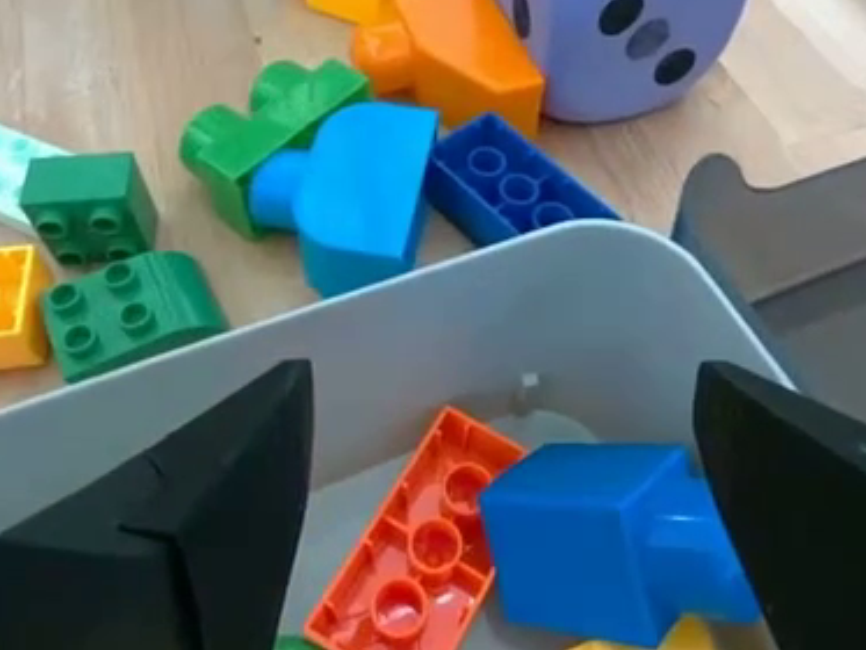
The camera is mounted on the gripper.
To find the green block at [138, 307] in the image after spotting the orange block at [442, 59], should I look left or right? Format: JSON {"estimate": "left"}
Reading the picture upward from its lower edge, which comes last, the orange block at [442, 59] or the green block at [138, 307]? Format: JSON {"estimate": "the orange block"}
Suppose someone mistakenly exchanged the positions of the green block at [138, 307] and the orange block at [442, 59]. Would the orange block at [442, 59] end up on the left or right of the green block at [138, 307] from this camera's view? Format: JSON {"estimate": "left"}
